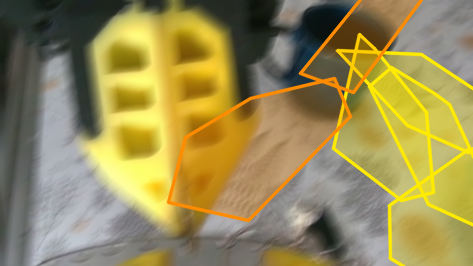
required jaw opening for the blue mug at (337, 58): 9 cm.
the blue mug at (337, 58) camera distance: 31 cm.
